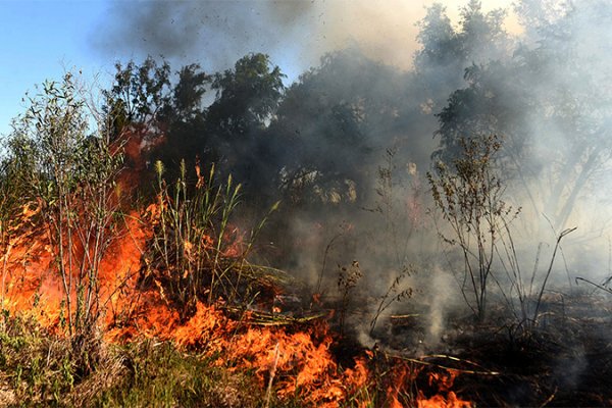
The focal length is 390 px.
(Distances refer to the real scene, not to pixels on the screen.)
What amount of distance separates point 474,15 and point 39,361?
19.3 meters

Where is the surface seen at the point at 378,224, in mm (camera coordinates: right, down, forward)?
(2572, 737, 13648)

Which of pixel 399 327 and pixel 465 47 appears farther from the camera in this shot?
pixel 465 47

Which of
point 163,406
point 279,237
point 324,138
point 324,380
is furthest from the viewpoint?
point 324,138

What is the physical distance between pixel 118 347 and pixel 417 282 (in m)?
5.95

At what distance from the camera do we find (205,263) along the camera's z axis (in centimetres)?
698

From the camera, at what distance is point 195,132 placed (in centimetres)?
1666

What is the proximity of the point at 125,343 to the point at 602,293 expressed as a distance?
7.75m

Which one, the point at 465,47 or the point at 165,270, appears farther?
the point at 465,47

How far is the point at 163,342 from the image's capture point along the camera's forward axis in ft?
15.1

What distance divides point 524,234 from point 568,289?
20.1 feet

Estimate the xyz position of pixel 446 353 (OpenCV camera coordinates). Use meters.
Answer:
(1.74, 1.85, 4.80)

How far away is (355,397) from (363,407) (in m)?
0.11

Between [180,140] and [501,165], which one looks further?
[180,140]

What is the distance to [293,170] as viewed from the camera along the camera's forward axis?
15.9 m

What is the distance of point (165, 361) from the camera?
4.18m

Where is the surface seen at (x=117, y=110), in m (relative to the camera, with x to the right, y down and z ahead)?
(-2.13, -1.06, 4.39)

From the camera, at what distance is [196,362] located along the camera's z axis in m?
4.32

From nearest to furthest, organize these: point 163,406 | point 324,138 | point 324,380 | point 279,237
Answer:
point 163,406 < point 324,380 < point 279,237 < point 324,138

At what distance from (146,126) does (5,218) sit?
42.9ft

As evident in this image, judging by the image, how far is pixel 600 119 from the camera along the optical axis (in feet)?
36.4

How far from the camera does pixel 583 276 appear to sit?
879 cm

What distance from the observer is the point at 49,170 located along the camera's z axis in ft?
13.6
